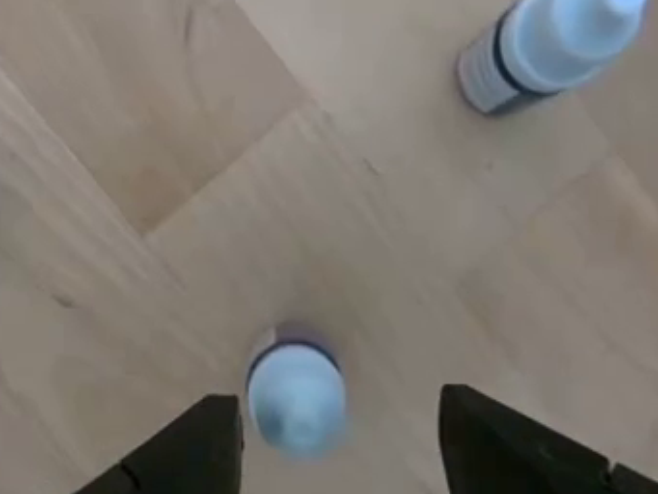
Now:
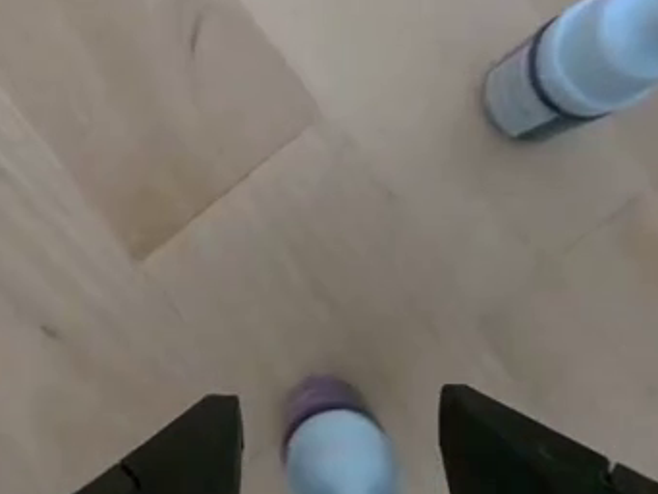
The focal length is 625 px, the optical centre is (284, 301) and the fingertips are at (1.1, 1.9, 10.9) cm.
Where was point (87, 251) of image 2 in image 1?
[96, 229]
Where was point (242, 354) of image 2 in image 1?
[239, 318]
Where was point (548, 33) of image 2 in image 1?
[509, 22]
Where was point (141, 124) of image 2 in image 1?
[139, 108]
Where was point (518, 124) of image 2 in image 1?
[487, 101]
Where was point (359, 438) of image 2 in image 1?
[315, 369]
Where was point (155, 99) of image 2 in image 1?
[153, 86]
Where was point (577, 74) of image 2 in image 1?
[534, 56]
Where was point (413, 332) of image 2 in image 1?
[394, 294]
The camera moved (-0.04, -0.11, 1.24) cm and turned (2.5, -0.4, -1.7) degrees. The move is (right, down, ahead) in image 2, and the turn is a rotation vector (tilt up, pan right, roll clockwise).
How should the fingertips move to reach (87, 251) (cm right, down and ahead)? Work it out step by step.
Match in image 1: (96, 229)
Lens distortion: small
Corrected for the turn = (96, 229) rotated by (-2.5, 0.4, 1.7) degrees = (103, 251)
Parallax in x = 103 - 87 = 16 px
Pixels from centre = 103 - 284 = -181 px
Depth = (focal length * move right - pixels from centre * move ahead) / parallax = (625 * (-0.04) - (-181) * 1.24) / 16 = (-25 - (-224.44)) / 16 = 199.44 / 16 = 12.5 cm
Right of the camera = (x - centre x) * depth / focal length = (87 - 284) * 12.5 / 625 = -3.9 cm
Down from the camera = (y - centre y) * depth / focal length = (251 - 301) * 12.5 / 625 = -1.0 cm
From the fingertips = (right, down, depth) - fingertips = (-3.9, -1.0, 12.5) - (1.1, 1.9, 10.9) = (-5.0, -2.9, 1.6) cm
Between the fingers? no
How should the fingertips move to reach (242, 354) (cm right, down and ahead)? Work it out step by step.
Match in image 1: (239, 318)
Lens distortion: small
Corrected for the turn = (239, 318) rotated by (-2.5, 0.4, 1.7) degrees = (242, 344)
Parallax in y = 344 - 354 = -10 px
Pixels from centre = 344 - 301 = 43 px
Depth = (focal length * move down - pixels from centre * move ahead) / parallax = (625 * (-0.11) - 43 * 1.24) / (-10) = (-68.75 - 53.32) / (-10) = -122.07 / (-10) = 12.2 cm
Right of the camera = (x - centre x) * depth / focal length = (242 - 284) * 12.2 / 625 = -0.8 cm
Down from the camera = (y - centre y) * depth / focal length = (354 - 301) * 12.2 / 625 = 1.0 cm
From the fingertips = (right, down, depth) - fingertips = (-0.8, 1.0, 12.2) - (1.1, 1.9, 10.9) = (-1.9, -0.9, 1.3) cm
Between the fingers? maybe
